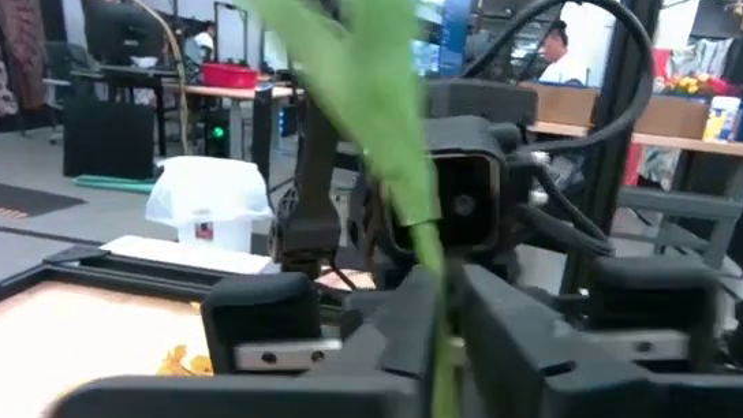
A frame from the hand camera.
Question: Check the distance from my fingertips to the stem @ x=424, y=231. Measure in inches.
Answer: 0.7 inches

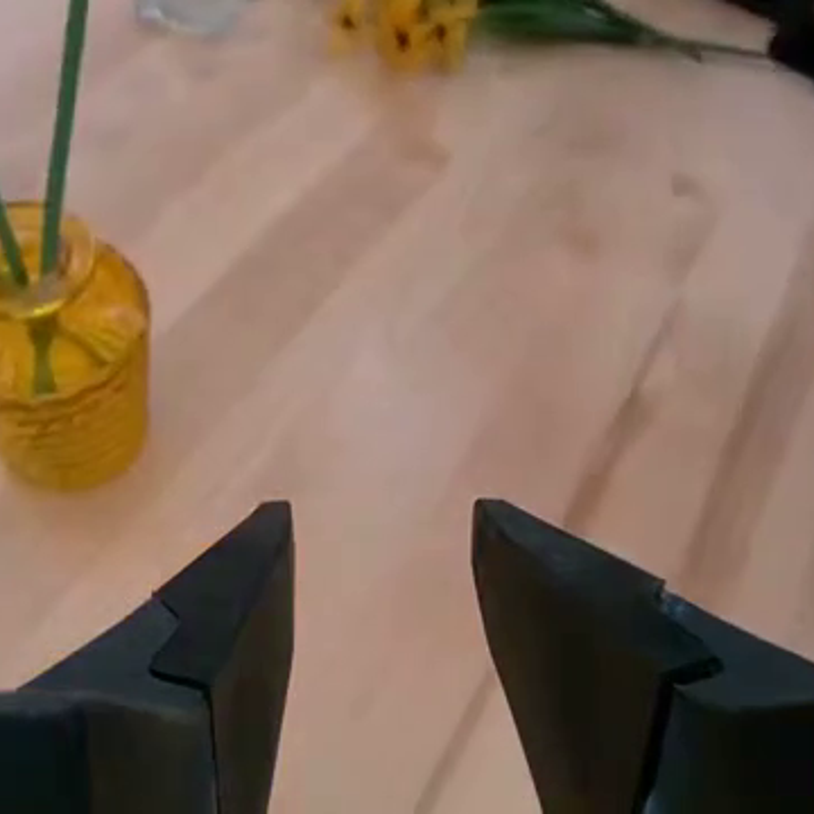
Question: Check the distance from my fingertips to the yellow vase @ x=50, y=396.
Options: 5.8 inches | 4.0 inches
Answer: 5.8 inches

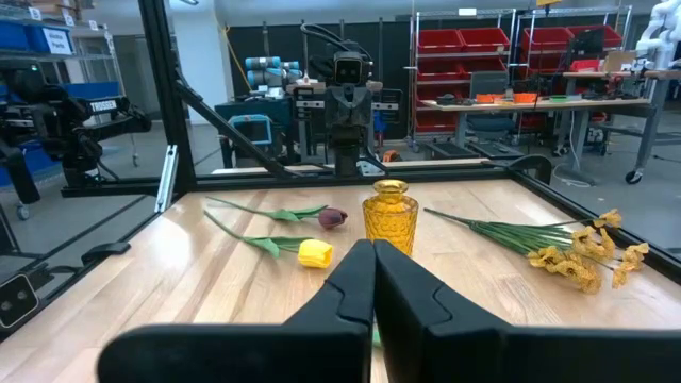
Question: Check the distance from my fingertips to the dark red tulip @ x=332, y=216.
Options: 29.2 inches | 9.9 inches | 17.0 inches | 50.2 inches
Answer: 17.0 inches

